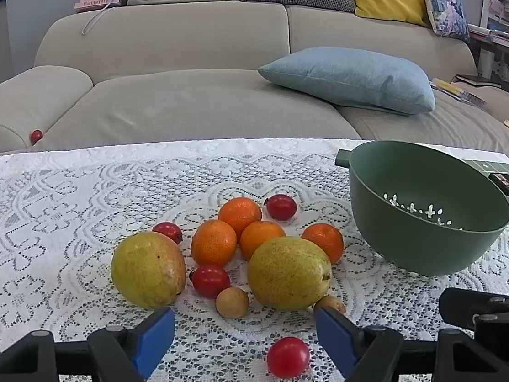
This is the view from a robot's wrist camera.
breadth of the lone red tomato: 3 centimetres
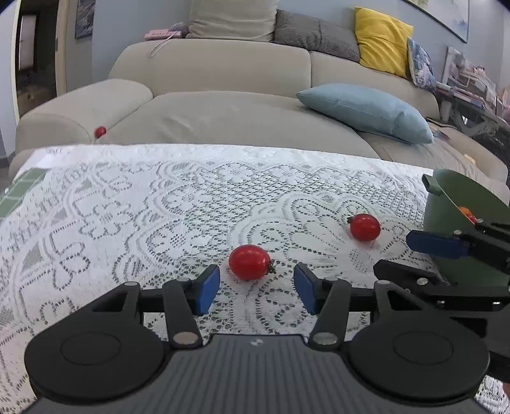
breadth of the cherry tomato: 3 centimetres
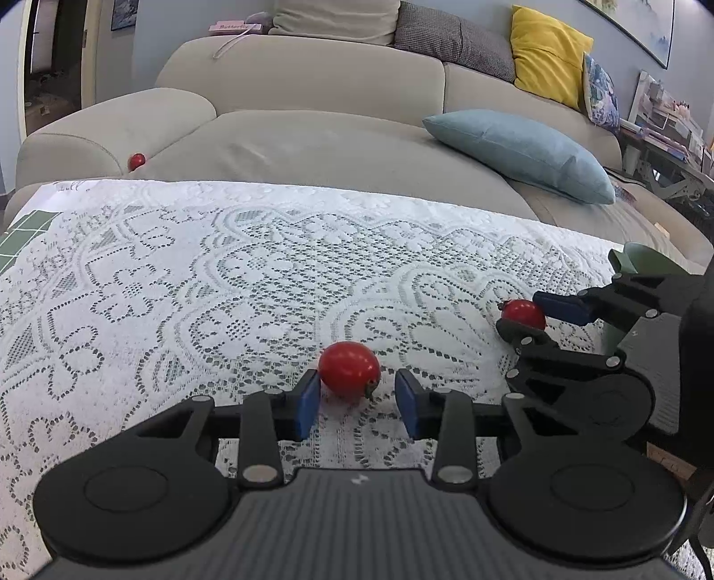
breadth of the red cherry tomato: 3 centimetres
